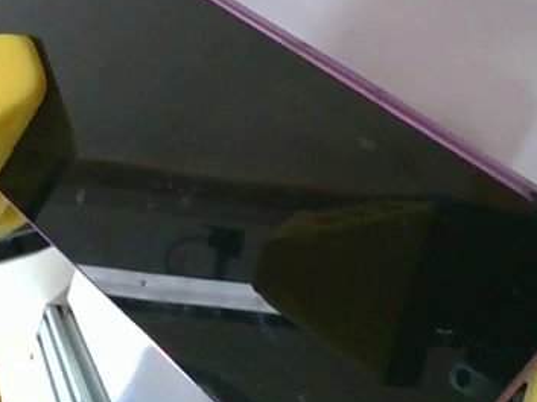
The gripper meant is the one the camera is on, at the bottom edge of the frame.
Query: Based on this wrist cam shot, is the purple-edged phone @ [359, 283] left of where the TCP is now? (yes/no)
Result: no
